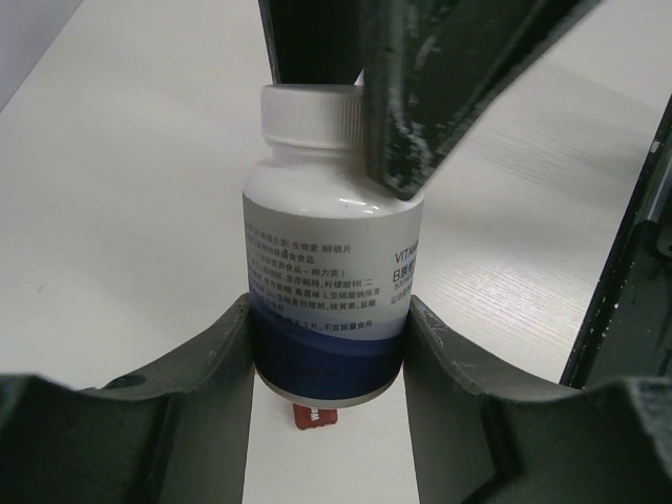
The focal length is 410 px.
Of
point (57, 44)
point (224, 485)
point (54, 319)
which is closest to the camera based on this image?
point (224, 485)

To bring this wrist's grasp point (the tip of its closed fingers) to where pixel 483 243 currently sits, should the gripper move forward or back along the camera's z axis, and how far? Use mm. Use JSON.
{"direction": "forward", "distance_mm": 277}

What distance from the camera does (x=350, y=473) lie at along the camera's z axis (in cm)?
38.5

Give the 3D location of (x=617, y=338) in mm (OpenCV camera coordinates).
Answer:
(272, 81, 397)

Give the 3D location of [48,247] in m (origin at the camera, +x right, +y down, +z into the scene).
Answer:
(-0.325, -0.009, 0.453)

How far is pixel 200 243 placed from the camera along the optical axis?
44.4 centimetres

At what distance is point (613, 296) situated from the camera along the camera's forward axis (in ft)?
1.338

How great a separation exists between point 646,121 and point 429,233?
27.3 centimetres

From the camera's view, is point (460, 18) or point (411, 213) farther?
point (411, 213)

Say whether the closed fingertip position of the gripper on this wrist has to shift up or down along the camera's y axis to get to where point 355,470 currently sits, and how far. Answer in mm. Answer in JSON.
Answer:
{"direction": "down", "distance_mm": 186}

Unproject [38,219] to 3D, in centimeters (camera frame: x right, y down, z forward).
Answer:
(-34.3, -4.0, 46.2)

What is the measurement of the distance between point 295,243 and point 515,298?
1.212ft

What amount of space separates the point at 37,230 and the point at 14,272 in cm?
5.1

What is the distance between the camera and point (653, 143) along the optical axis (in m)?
0.441

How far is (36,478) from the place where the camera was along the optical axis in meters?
0.042

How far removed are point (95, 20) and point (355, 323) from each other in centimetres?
60.8

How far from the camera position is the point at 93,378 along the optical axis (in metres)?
0.418

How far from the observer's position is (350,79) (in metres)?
0.130

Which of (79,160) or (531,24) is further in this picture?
(79,160)

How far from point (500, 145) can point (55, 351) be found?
52.5 centimetres

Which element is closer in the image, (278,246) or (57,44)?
(278,246)

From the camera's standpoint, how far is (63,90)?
498 millimetres

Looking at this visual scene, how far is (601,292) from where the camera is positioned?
411 millimetres

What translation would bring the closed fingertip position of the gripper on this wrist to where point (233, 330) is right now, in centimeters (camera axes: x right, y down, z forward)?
(-2.6, 0.2, -4.0)

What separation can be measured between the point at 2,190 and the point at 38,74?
0.155 metres

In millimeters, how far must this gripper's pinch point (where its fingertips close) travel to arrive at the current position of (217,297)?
307

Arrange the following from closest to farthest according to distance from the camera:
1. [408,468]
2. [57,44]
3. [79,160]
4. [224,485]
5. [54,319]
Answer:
[224,485]
[408,468]
[54,319]
[79,160]
[57,44]
